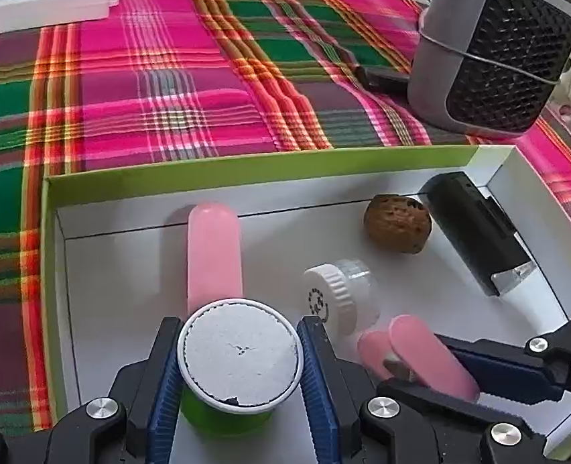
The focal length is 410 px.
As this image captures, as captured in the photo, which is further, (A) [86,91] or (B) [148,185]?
(A) [86,91]

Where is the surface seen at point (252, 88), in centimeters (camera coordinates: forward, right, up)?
(23.6, -1.9, 8.6)

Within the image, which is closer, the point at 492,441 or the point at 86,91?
the point at 492,441

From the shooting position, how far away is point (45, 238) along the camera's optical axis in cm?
10.7

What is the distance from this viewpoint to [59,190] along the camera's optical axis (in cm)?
12.5

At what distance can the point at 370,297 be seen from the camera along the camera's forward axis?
137mm

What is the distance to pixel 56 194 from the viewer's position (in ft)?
0.412

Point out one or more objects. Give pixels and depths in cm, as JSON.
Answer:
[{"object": "power strip", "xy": [56, 1], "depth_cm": 23.1}, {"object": "white lid", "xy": [238, 365], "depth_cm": 10.2}, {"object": "grey fan heater", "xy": [496, 50], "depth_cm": 20.7}]

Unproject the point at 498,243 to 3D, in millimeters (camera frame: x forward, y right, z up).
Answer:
(179, 102, -6)

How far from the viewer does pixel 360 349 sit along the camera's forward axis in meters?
0.136

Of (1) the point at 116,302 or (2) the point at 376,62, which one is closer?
(1) the point at 116,302

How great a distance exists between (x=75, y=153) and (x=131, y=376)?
12.8 cm

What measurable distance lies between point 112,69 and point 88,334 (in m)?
0.169

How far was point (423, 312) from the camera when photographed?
169mm

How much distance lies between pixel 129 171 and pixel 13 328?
0.232 feet

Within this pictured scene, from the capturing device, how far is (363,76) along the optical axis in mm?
277

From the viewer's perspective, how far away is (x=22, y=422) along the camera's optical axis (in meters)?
0.102

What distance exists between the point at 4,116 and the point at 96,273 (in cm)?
11.7
